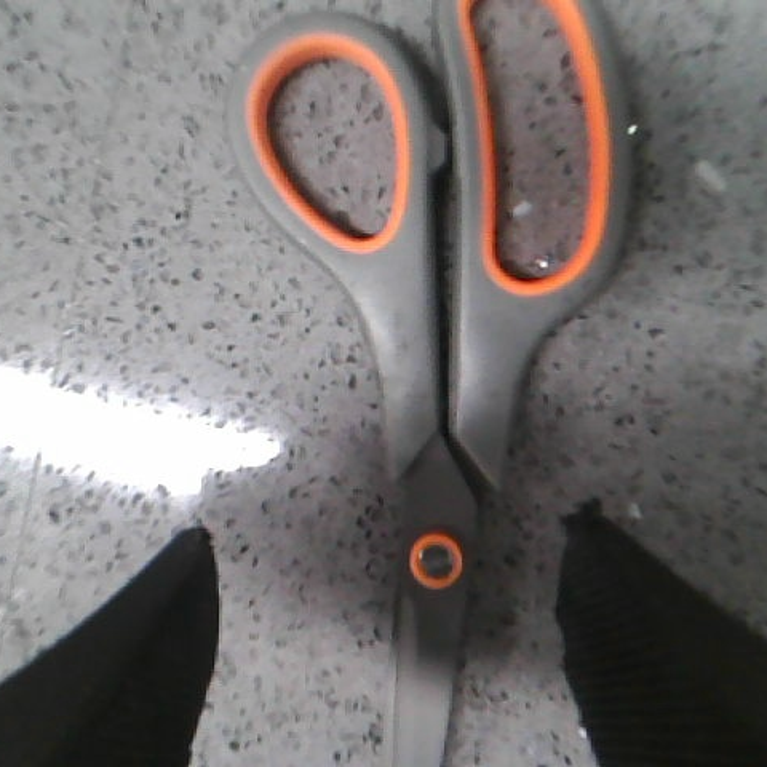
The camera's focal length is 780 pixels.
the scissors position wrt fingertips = right 1 cm; up 1 cm; forward 4 cm
